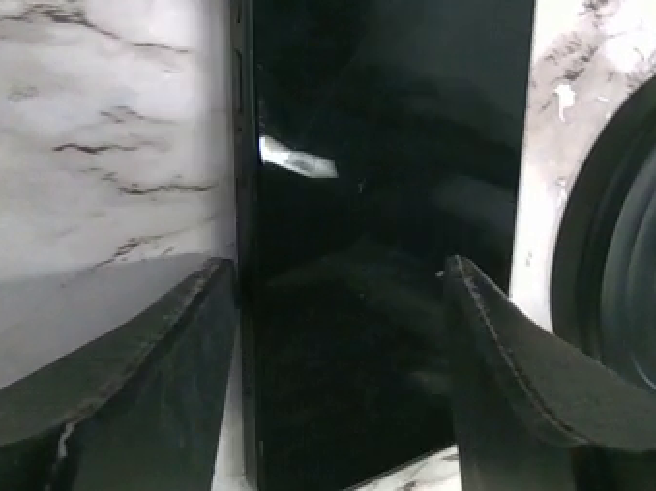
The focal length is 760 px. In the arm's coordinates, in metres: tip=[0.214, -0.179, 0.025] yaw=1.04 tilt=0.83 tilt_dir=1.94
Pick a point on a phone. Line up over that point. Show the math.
Phone: pixel (387, 93)
Spot straight below the gripper: (318, 264)
Error right in the image ≈ 0.016 m
Error up in the image ≈ 0.034 m
Image right, in the arm's axes = (cos(yaw), sin(yaw)) = (cos(1.04), sin(1.04)) = (0.506, 0.862)
Image up, in the arm's axes = (-sin(yaw), cos(yaw)) = (-0.862, 0.506)
Move = error right × image right + error up × image up = 0.016 × (0.506, 0.862) + 0.034 × (-0.862, 0.506) = (-0.021, 0.031) m
Target = tip + move = (0.214, -0.179) + (-0.021, 0.031) = (0.193, -0.148) m
Distance to move = √((-0.021)² + 0.031²) = 0.037 m
Already lined up (within 0.02 m)? 0.037 ≥ 0.02, so no
